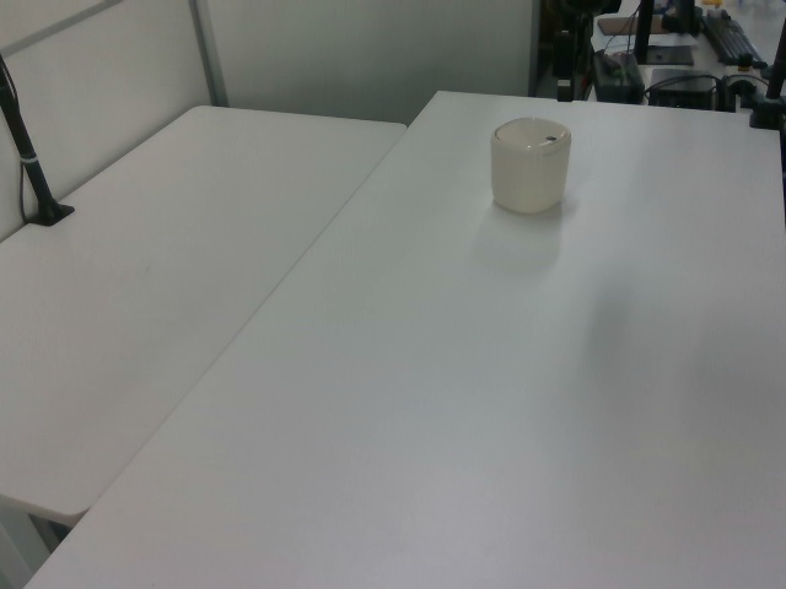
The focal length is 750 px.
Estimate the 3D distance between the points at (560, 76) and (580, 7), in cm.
8.6
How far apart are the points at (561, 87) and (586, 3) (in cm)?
11.1
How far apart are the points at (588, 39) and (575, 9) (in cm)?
9.4
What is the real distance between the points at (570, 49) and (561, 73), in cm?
3.3
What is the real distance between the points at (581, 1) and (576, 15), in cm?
1.8
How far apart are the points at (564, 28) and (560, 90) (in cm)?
8.0
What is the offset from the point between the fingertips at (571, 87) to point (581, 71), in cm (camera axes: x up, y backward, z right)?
3.0, -2.4, 2.0
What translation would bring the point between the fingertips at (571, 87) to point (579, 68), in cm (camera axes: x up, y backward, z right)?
3.5, -2.2, 1.6
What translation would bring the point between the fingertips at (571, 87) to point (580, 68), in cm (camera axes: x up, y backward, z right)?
3.4, -2.1, 1.8
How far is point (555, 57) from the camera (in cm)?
97.2
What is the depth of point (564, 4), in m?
0.959
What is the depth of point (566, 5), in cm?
95.9
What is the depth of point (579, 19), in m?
0.973
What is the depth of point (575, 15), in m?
0.962
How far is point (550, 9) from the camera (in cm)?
98.1
